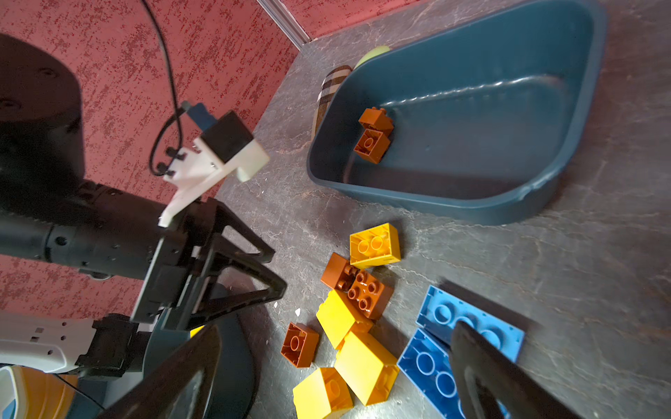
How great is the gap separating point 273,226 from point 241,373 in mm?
201

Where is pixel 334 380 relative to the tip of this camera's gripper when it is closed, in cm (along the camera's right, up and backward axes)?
(0.4, -10.1, -11.9)

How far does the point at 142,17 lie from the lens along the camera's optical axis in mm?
534

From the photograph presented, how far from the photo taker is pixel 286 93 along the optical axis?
2.072 feet

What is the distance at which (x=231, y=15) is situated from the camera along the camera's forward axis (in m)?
0.624

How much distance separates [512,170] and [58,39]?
810 mm

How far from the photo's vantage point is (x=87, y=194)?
0.518 feet

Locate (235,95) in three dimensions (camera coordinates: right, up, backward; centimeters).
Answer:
(-27.9, 29.2, -68.5)

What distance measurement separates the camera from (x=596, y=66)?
0.131 m

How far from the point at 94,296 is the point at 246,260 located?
771 millimetres

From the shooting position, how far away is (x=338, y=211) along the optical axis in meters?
0.320

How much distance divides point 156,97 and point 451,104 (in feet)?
2.205

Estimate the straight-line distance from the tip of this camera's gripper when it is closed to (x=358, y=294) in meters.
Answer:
0.140

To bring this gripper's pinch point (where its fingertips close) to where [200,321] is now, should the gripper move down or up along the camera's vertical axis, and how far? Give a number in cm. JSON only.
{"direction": "down", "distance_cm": 3.3}

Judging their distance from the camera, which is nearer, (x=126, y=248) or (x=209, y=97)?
(x=126, y=248)

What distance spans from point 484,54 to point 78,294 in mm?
978

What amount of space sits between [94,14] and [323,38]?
1.623ft

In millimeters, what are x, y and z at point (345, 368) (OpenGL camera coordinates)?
(12, -130, -196)

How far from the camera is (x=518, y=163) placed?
19.6 centimetres

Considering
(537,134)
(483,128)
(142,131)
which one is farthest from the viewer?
(142,131)

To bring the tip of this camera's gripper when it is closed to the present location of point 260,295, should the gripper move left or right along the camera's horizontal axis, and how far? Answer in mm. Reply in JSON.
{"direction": "left", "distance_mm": 60}

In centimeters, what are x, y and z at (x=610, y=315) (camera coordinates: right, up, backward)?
(16.3, -6.2, -13.7)

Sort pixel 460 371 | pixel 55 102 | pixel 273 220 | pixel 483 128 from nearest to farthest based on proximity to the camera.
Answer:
pixel 460 371 < pixel 55 102 < pixel 483 128 < pixel 273 220

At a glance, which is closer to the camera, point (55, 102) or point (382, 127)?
point (55, 102)

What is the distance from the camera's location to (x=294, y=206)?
39.4 cm

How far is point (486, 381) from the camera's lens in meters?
0.068

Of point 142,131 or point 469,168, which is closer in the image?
point 469,168
